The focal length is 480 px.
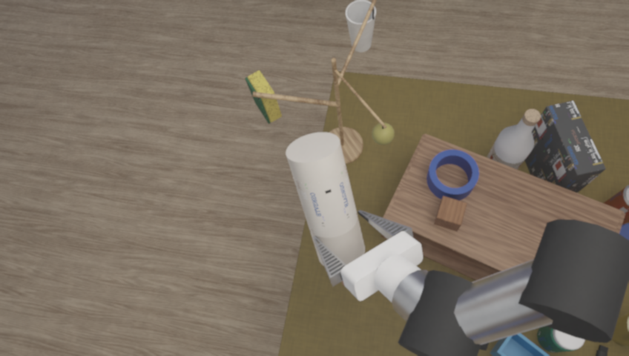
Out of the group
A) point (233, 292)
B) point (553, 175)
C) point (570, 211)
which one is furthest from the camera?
point (233, 292)

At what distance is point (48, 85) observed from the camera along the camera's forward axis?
251.6 cm

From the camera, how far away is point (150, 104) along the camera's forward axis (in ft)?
7.891

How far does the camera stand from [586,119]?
1259 millimetres

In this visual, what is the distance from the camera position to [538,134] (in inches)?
44.37

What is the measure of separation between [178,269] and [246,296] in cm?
32.9

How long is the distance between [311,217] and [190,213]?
1.476m

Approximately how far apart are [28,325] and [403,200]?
1826mm

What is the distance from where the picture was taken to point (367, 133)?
4.293 feet

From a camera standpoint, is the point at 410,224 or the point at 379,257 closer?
the point at 379,257

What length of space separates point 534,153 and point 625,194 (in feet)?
0.690

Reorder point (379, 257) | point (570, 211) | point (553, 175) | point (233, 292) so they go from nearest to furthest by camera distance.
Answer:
point (379, 257), point (570, 211), point (553, 175), point (233, 292)

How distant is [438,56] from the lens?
233.8 centimetres

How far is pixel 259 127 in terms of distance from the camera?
2294 mm

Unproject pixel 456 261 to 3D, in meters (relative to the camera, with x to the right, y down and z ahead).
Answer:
(0.341, 0.200, 1.150)

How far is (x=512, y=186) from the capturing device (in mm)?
1045

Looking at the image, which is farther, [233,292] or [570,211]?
[233,292]

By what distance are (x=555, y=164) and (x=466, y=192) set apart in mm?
240

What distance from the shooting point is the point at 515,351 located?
1067 mm

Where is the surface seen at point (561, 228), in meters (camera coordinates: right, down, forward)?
(0.274, 0.056, 0.532)

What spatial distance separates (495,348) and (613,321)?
0.604 meters

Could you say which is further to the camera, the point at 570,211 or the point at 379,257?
the point at 570,211

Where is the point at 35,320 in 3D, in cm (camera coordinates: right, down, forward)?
(-119.4, 60.9, 205.3)
